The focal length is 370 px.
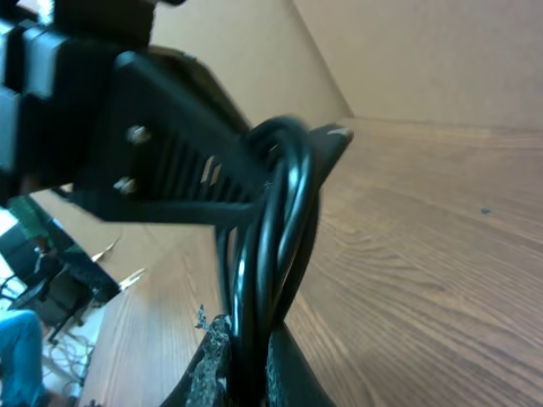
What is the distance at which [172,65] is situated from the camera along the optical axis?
144mm

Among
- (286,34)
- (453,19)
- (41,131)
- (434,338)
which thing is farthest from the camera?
(286,34)

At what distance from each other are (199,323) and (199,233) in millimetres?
378

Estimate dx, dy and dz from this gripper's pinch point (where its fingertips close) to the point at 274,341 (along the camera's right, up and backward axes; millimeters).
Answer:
(4, 5, 18)

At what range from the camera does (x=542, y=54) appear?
1.394ft

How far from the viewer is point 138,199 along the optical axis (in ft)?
0.462

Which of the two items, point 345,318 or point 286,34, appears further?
point 286,34

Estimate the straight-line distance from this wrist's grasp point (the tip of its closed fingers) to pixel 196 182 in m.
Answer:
0.065

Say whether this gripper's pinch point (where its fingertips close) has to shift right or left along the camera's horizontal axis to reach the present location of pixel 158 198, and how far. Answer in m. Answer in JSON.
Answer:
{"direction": "left", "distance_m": 0.041}

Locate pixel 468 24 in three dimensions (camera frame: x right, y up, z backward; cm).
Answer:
(25.8, 23.5, -48.3)

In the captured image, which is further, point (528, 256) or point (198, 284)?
point (198, 284)

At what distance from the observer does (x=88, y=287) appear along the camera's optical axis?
127.99 inches

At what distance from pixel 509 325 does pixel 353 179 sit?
40.8 cm

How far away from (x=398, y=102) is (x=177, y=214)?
2.290 feet

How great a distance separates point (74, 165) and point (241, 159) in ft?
0.214

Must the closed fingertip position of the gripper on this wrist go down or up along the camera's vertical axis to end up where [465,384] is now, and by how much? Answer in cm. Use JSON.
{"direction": "down", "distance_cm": 11.2}

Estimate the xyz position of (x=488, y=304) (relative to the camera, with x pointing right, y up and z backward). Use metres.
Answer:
(0.198, -0.093, -0.340)

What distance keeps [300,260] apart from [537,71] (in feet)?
1.616

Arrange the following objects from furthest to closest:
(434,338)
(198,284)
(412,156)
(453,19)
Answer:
(198,284) → (412,156) → (453,19) → (434,338)

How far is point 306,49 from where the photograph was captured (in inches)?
37.12

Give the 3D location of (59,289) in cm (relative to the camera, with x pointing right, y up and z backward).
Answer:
(-189.4, -77.3, -320.2)

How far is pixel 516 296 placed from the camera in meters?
0.331

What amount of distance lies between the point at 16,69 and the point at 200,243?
0.796 metres

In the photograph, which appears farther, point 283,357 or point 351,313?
point 351,313

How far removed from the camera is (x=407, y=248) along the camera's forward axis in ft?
1.510

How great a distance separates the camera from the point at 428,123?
2.258 feet

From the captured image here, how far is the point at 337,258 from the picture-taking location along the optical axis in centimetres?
52.6
